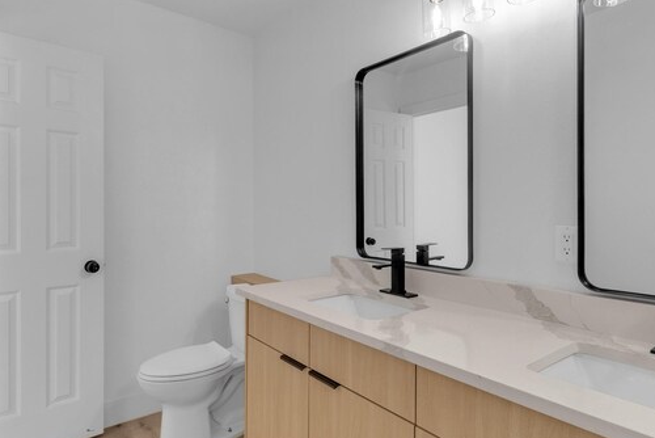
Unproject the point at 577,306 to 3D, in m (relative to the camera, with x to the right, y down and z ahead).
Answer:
(0.74, 0.26, 1.25)

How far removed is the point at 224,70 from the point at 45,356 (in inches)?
77.3

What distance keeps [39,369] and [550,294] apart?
228 centimetres

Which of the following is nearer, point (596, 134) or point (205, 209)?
point (596, 134)

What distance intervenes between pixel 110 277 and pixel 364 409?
1.79 meters

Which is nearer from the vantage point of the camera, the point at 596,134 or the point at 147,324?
the point at 596,134

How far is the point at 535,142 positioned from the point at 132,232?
2.12m

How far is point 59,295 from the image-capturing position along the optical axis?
208 cm

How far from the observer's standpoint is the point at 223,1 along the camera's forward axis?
7.96 ft

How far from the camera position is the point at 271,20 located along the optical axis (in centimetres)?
267

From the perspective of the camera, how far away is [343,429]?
1.26 m

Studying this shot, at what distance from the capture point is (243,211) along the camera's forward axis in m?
2.87

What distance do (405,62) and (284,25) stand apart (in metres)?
1.09

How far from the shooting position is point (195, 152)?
105 inches

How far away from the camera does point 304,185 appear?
2.43 meters

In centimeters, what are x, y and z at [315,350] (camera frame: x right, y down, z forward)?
(-4, 43, 137)

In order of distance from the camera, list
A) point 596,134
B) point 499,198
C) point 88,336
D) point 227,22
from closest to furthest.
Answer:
point 596,134 → point 499,198 → point 88,336 → point 227,22

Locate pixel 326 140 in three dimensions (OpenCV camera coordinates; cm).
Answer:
(-1, -42, 228)

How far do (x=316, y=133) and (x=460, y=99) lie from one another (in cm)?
93

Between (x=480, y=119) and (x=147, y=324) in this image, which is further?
(x=147, y=324)

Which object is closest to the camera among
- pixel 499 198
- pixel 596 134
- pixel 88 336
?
pixel 596 134

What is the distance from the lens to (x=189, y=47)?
2.63m

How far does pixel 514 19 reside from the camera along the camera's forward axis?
1.46 metres
